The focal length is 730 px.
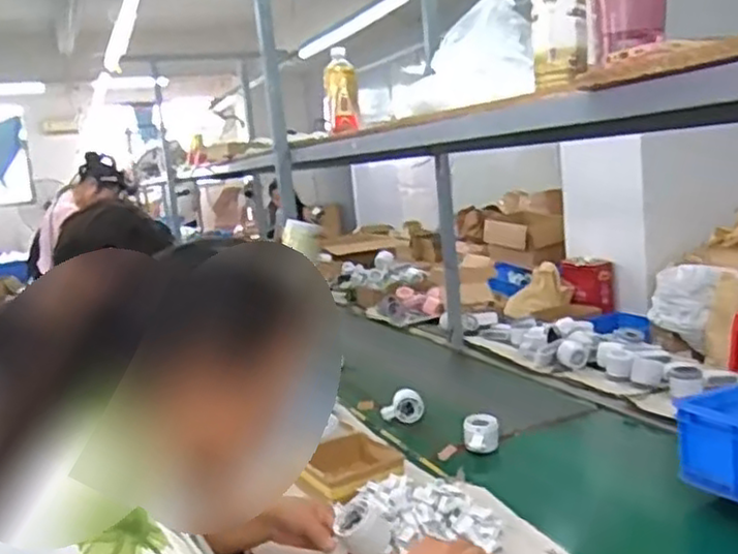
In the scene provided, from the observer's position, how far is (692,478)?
1052mm

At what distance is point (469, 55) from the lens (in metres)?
1.102

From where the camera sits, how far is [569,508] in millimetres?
1199

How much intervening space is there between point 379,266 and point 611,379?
127.5cm

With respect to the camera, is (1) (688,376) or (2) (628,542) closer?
(2) (628,542)

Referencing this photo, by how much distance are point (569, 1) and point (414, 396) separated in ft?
2.862

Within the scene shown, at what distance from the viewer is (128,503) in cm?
72.3

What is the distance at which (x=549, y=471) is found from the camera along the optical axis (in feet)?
4.137

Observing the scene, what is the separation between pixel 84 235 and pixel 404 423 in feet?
2.498

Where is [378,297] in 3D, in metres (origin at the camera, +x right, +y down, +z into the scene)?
(0.034, 0.070, 2.523)

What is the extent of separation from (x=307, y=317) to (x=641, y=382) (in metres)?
1.042

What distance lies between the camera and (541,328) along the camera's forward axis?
191.0 cm

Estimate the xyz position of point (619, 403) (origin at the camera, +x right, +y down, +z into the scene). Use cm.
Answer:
(50.2, 25.4, 146.6)

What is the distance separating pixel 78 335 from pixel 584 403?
3.571 ft

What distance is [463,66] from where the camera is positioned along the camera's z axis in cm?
111.2

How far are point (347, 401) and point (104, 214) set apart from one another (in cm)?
65.8

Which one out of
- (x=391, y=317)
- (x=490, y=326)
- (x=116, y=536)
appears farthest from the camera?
(x=391, y=317)

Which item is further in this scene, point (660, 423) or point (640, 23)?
point (660, 423)

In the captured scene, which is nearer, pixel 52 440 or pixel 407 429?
pixel 52 440

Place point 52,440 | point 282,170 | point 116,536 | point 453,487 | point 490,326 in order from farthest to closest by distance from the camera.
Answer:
1. point 490,326
2. point 282,170
3. point 453,487
4. point 52,440
5. point 116,536

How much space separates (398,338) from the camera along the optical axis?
2.185 metres

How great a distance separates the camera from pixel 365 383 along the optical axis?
1.722 metres

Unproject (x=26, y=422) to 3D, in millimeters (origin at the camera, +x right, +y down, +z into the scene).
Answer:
(-325, 138, 693)
